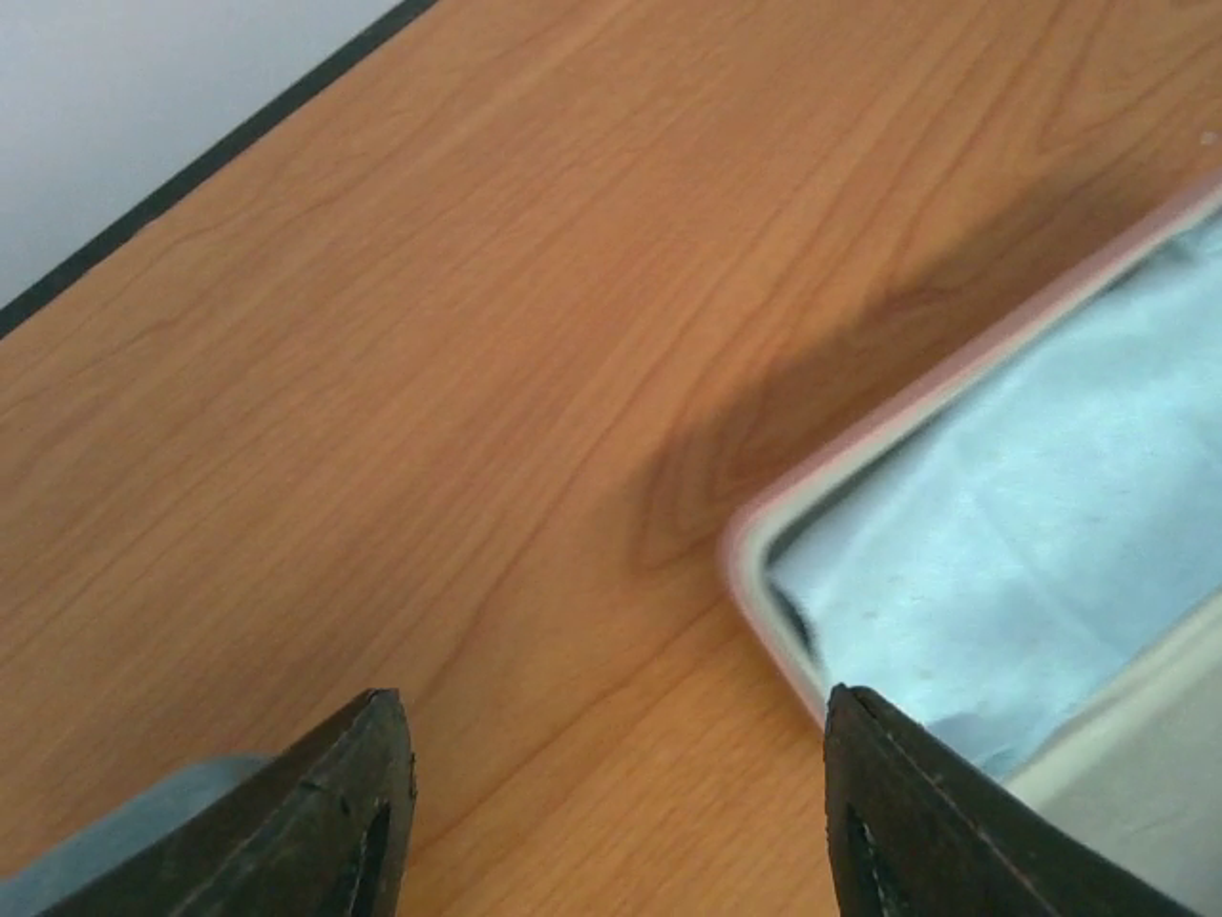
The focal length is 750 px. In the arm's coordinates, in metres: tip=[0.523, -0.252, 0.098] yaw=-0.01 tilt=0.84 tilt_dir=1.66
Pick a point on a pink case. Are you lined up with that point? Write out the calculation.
Pink case: at (770, 514)
Where the gripper would land if lowered straight down: (655, 752)
Gap right in the picture: about 0.026 m
Gap up in the picture: about 0.043 m
Picture right, in the arm's axes = (cos(yaw), sin(yaw)) = (cos(-0.01), sin(-0.01)) = (1.000, -0.010)
Picture up, in the arm's axes = (-sin(yaw), cos(yaw)) = (0.010, 1.000)
Move = gap right * picture right + gap up * picture up = 0.026 * (1.000, -0.010) + 0.043 * (0.010, 1.000) = (0.026, 0.043) m
Goal = tip + move = (0.523, -0.252) + (0.026, 0.043) = (0.549, -0.209) m
Distance to move = sqrt(0.026^2 + 0.043^2) = 0.050 m
Lined up (within 0.02 m)? 0.050 >= 0.02, so no
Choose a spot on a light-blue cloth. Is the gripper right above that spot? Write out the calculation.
Light-blue cloth: at (1033, 539)
Where the gripper would land if lowered straight down: (655, 752)
Gap right in the picture: about 0.084 m
Gap up in the picture: about 0.042 m
Picture right, in the arm's axes = (cos(yaw), sin(yaw)) = (cos(-0.01), sin(-0.01)) = (1.000, -0.010)
Picture up, in the arm's axes = (-sin(yaw), cos(yaw)) = (0.010, 1.000)
Move = gap right * picture right + gap up * picture up = 0.084 * (1.000, -0.010) + 0.042 * (0.010, 1.000) = (0.084, 0.041) m
Goal = tip + move = (0.523, -0.252) + (0.084, 0.041) = (0.607, -0.211) m
Distance to move = sqrt(0.084^2 + 0.041^2) = 0.093 m
Lined up (within 0.02 m)? 0.093 >= 0.02, so no
